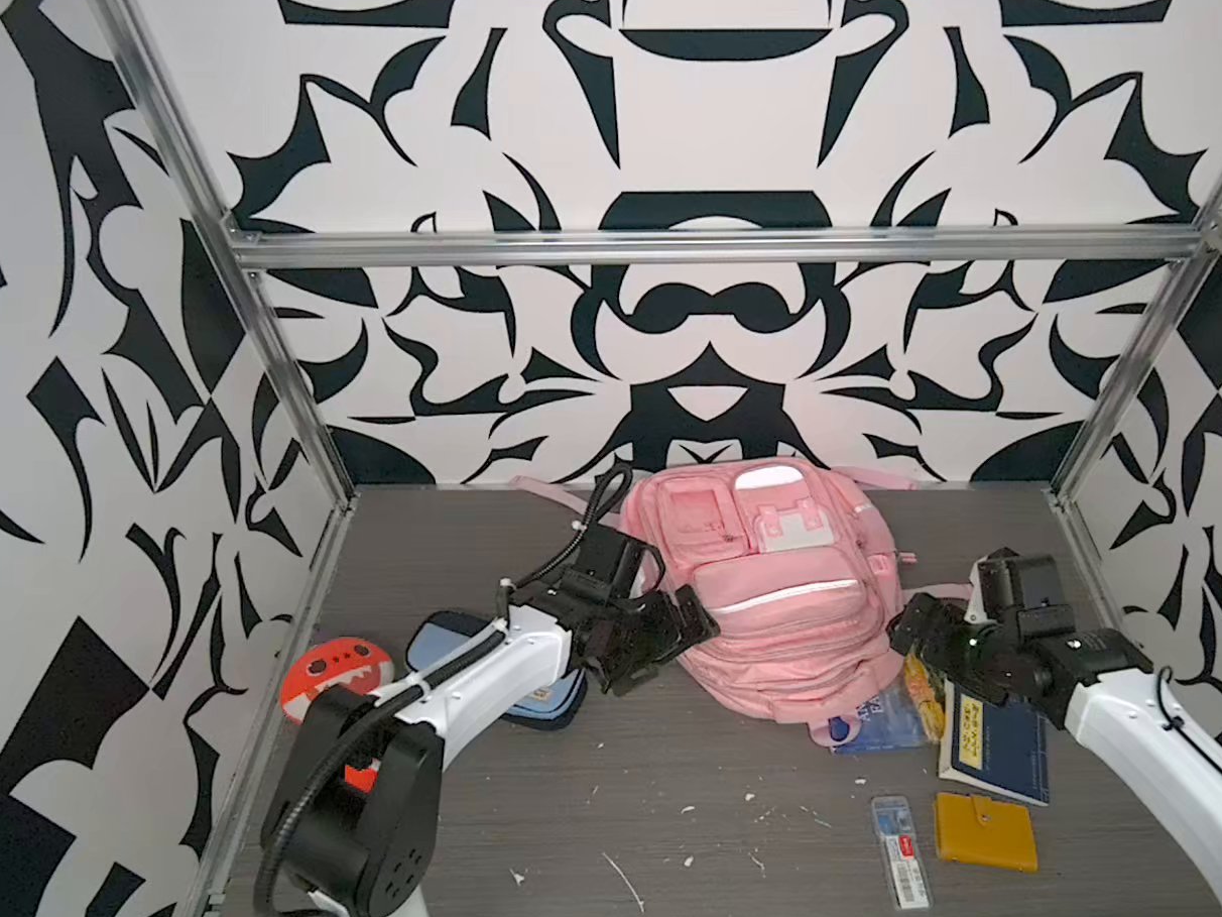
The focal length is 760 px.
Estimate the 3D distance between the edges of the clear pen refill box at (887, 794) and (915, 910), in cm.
12.5
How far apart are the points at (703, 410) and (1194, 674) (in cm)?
75.4
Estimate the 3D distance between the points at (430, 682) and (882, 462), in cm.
93.2
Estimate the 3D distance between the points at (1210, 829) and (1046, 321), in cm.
80.1
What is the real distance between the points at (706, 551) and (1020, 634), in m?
0.503
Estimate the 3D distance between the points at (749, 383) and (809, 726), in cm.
51.4
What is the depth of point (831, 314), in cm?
106.5
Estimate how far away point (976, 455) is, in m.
1.261
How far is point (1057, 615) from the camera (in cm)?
65.4
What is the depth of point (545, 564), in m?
0.738
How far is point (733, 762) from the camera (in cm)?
94.1
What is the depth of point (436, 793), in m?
0.499
